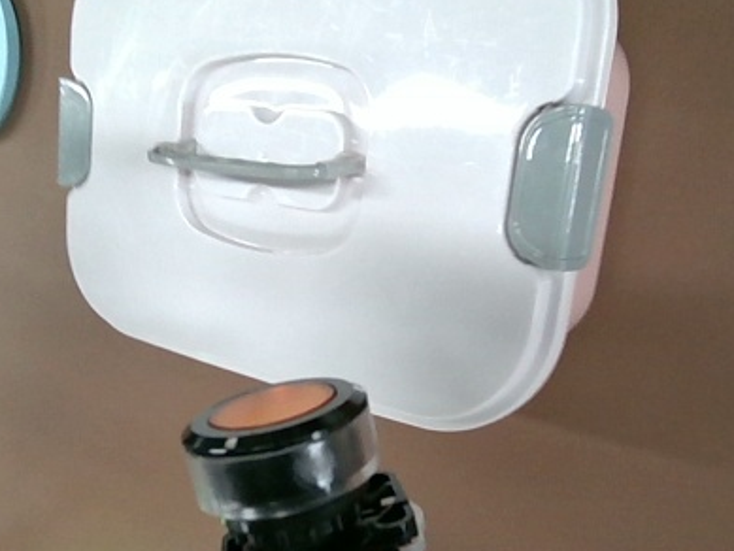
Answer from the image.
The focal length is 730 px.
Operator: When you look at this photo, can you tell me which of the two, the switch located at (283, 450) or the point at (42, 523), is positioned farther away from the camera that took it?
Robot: The point at (42, 523)
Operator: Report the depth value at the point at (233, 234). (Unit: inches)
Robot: Roughly 16.0 inches
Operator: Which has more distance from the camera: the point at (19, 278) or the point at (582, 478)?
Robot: The point at (19, 278)
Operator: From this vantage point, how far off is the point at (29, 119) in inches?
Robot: Roughly 29.7 inches
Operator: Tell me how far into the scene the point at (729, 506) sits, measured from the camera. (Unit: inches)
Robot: Roughly 16.0 inches
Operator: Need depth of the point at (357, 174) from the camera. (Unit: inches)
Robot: Roughly 14.0 inches
